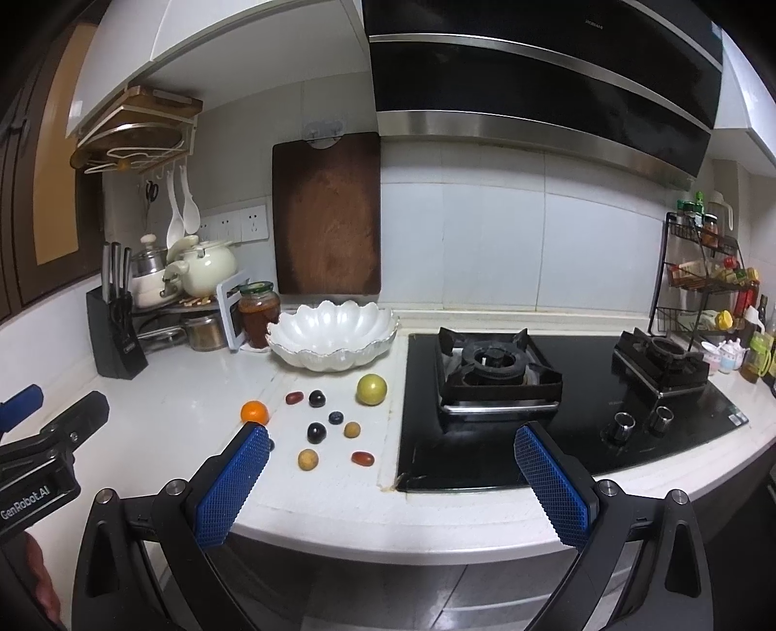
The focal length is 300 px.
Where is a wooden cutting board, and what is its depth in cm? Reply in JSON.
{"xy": [324, 191], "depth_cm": 62.4}
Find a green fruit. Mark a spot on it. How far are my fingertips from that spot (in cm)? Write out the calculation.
Where the fingertips would meet: pixel (394, 415), depth ≈ 12.9 cm
Green fruit: pixel (373, 389), depth ≈ 45.4 cm
Forward = object depth - fingertip depth = 45.4 - 12.9 = 32.5 cm
Right of the fingertips ≈ -3.0 cm
Down from the fingertips ≈ 4.9 cm
Distance = √(forward² + right² + down²) = √(32.5² + (-3.0)² + 4.9²) = 33.0 cm
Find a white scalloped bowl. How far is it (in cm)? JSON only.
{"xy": [327, 338], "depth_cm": 69.2}
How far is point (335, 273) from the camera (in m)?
0.702
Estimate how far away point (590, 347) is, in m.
0.611
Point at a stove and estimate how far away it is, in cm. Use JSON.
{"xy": [464, 412], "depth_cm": 43.5}
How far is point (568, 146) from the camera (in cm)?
46.6
